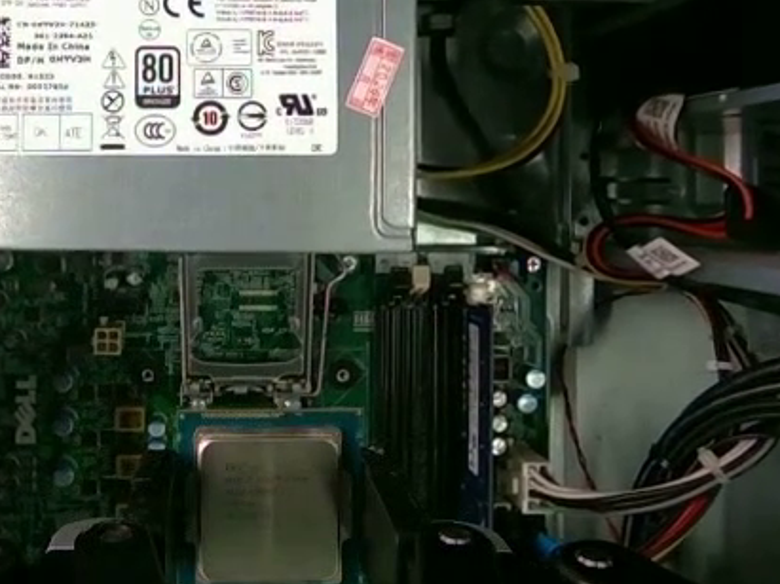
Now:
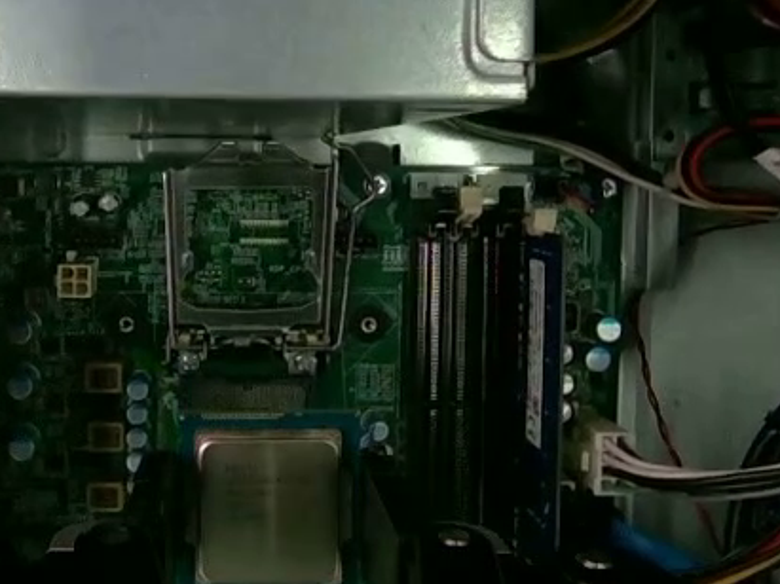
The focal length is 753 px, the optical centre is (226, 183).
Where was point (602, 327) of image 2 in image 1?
[530, 376]
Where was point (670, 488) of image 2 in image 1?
[580, 506]
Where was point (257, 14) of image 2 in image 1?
[247, 201]
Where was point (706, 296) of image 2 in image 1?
[621, 350]
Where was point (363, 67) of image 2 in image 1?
[312, 232]
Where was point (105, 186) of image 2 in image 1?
[131, 264]
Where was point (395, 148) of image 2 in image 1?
hidden
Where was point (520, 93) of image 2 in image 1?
[408, 247]
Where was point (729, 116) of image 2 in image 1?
[607, 220]
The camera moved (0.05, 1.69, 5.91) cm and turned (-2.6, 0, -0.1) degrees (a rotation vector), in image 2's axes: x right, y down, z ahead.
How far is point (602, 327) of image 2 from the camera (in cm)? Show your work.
In image 1: (530, 376)
Lens distortion: small
Without the rotation = (530, 376) rotated by (2.6, 0, 0.1) degrees = (527, 341)
Disparity in x = 527 - 602 = -75 px
Pixels from centre = 527 - 226 = 301 px
Depth = (focal length * move right - pixels from centre * move ahead) / disparity = (753 * 0.05 - 301 * 5.91) / (-75) = (37.65 - 1778.91) / (-75) = -1741.26 / (-75) = 23.2 cm
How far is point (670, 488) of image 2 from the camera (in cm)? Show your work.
In image 1: (580, 506)
Lens distortion: small
Without the rotation = (580, 506) rotated by (2.6, 0, 0.1) degrees = (573, 467)
Disparity in x = 573 - 670 = -97 px
Pixels from centre = 573 - 226 = 347 px
Depth = (focal length * move right - pixels from centre * move ahead) / disparity = (753 * 0.05 - 347 * 5.91) / (-97) = (37.65 - 2050.77) / (-97) = -2013.12 / (-97) = 20.8 cm
